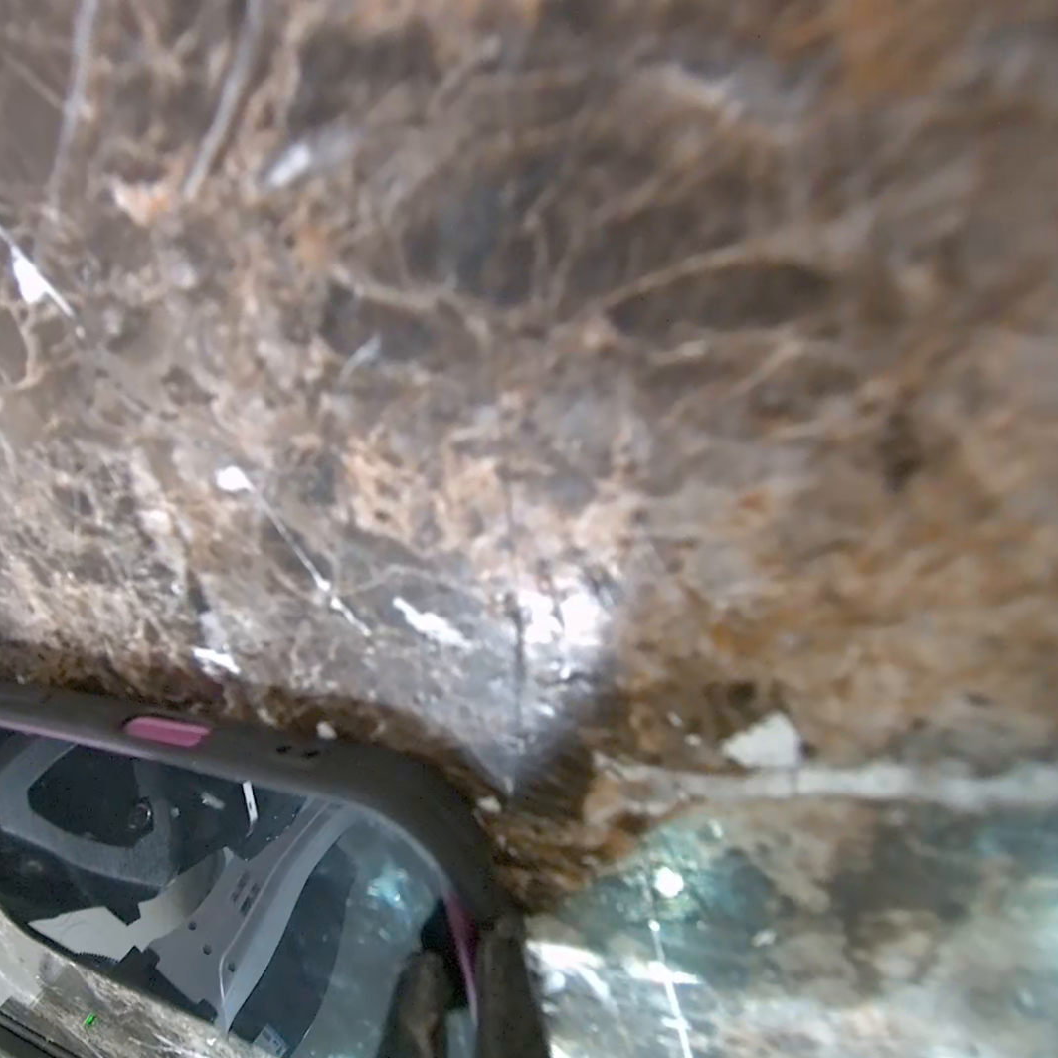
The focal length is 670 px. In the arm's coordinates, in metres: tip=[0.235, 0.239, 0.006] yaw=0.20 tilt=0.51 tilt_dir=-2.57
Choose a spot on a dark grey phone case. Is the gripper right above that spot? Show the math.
Dark grey phone case: at (330, 759)
Where the gripper would land: (482, 910)
Gap right in the picture ≈ -0.023 m
Gap up in the picture ≈ 0.023 m
Picture right, in the arm's axes = (cos(yaw), sin(yaw)) = (cos(0.20), sin(0.20)) = (0.980, 0.199)
Picture up, in the arm's axes = (-sin(yaw), cos(yaw)) = (-0.199, 0.980)
Move = gap right * picture right + gap up * picture up = -0.023 * (0.980, 0.199) + 0.023 * (-0.199, 0.980) = (-0.027, 0.018) m
Goal = tip + move = (0.235, 0.239) + (-0.027, 0.018) = (0.208, 0.257) m
Length of the move = sqrt((-0.027)^2 + 0.018^2) = 0.032 m
Lined up (within 0.02 m)? 0.032 >= 0.02, so no
